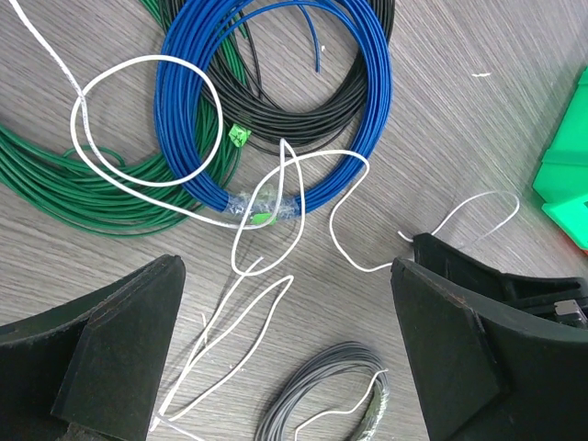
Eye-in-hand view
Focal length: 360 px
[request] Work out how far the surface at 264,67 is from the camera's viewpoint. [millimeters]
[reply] 202 millimeters.
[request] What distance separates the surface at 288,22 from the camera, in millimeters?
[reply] 204 millimeters.
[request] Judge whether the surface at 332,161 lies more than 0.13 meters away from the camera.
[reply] Yep.
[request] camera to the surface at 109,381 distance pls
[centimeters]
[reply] 8.9 centimeters.
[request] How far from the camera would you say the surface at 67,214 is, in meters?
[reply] 0.159 meters.
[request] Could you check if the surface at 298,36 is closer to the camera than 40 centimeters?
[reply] Yep.
